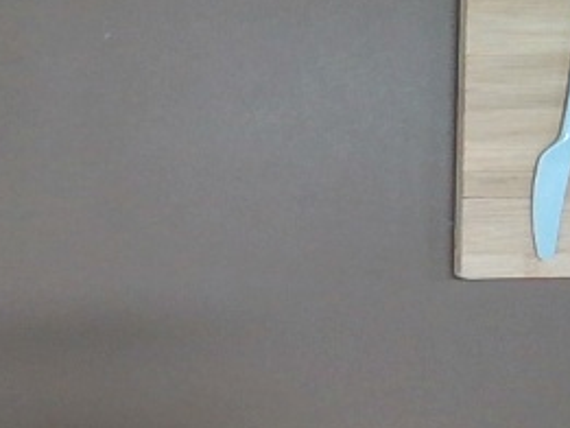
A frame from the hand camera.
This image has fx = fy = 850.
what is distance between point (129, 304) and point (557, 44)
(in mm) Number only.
337
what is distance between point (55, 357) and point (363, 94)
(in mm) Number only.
283
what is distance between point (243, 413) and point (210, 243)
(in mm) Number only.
126
